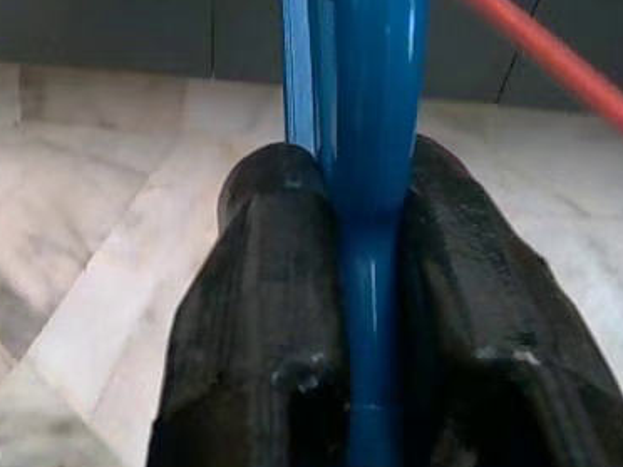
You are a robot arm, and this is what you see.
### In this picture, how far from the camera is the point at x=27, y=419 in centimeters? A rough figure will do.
80 cm

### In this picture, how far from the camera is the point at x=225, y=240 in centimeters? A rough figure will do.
7 cm

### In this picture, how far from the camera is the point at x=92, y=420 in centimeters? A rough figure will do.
81 cm

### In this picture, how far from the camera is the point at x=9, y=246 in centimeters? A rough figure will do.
96 cm

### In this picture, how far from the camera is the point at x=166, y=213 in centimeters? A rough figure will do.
104 cm

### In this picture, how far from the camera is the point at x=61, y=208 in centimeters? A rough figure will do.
102 cm

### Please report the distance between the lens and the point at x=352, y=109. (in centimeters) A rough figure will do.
7 cm

